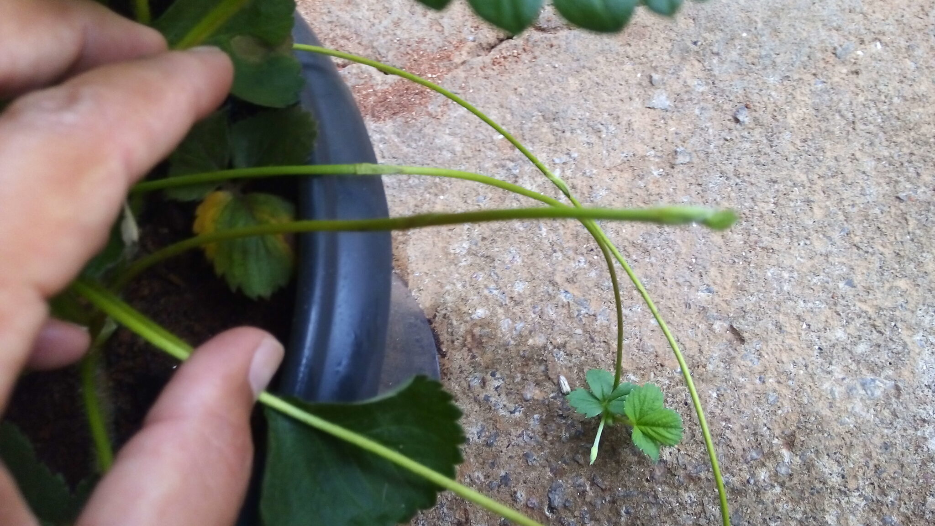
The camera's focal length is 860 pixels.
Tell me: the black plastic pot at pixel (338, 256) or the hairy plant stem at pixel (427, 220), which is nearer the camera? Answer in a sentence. Comparing the black plastic pot at pixel (338, 256) with the hairy plant stem at pixel (427, 220), the nearer to the camera is the hairy plant stem.
